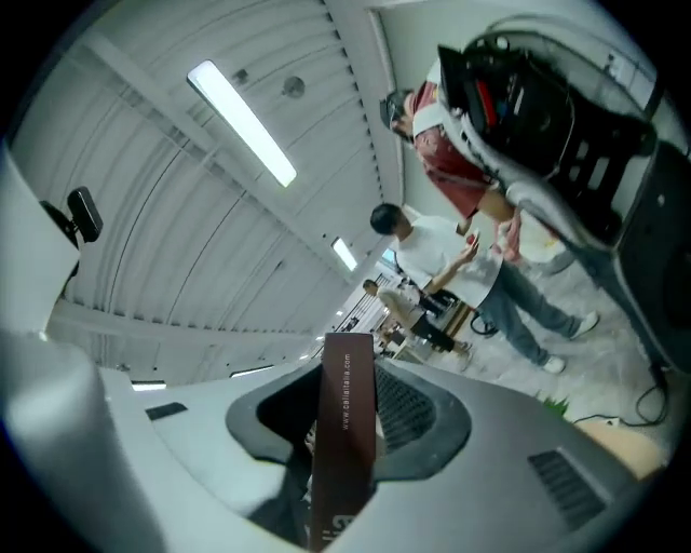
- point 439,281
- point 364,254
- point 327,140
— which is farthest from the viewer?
point 364,254

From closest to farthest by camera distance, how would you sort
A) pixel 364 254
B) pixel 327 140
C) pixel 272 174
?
pixel 272 174, pixel 327 140, pixel 364 254

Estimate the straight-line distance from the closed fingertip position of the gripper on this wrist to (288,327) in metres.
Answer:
3.815

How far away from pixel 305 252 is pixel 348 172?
4.668ft

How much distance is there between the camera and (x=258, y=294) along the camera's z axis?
2.292 metres

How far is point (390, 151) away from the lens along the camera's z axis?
2181 mm

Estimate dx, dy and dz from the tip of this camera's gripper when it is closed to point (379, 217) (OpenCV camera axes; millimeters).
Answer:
(202, -414, 830)

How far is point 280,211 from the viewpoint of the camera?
66.87 inches

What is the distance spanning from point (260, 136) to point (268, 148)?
11.3cm

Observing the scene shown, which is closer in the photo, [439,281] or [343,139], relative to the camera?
[439,281]

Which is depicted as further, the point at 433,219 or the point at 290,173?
the point at 290,173

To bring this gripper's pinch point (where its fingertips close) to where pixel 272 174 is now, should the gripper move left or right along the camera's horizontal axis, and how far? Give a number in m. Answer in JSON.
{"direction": "left", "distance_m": 0.629}

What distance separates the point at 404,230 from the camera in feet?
3.169

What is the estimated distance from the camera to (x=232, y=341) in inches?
85.15

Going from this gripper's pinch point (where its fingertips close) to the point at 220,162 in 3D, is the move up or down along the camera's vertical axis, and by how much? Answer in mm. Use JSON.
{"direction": "up", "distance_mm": 984}

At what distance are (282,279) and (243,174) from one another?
1660 mm

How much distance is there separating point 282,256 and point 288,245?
18.5cm

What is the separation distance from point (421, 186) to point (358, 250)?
1.966 metres

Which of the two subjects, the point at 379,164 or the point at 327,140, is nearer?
the point at 327,140

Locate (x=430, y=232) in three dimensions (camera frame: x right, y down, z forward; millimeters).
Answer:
(521, -280, 935)

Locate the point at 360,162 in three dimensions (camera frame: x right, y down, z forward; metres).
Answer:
(0.204, -1.819, 2.251)

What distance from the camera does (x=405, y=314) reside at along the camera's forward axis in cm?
198.8

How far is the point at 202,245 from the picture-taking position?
1.312m

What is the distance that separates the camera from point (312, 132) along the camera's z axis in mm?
1443

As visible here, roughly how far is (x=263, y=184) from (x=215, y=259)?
980 millimetres

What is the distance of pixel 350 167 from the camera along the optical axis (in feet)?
7.172

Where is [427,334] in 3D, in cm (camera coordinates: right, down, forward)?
(101.5, 72.4, 188.2)
